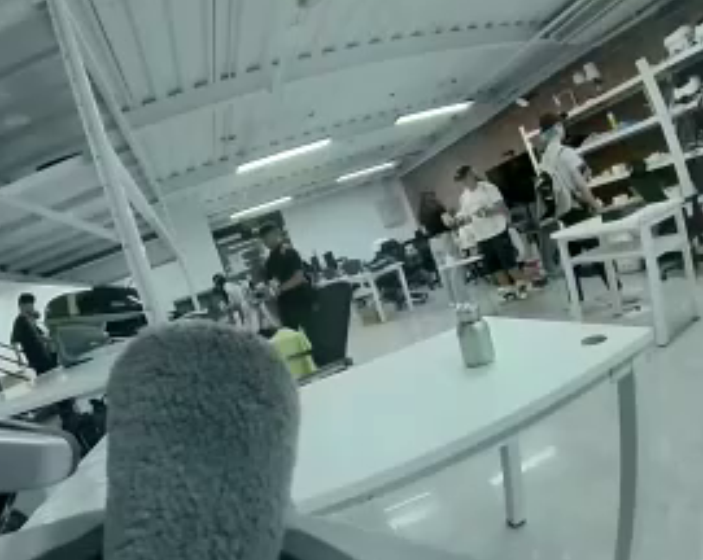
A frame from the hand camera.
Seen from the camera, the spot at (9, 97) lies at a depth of 0.79 metres.
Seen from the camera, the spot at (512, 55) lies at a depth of 5.01 metres.
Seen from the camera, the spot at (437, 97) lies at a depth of 5.75 metres.
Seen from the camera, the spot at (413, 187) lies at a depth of 7.40 metres.
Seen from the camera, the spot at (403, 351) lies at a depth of 1.25 metres.
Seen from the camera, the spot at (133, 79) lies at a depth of 2.49 metres.
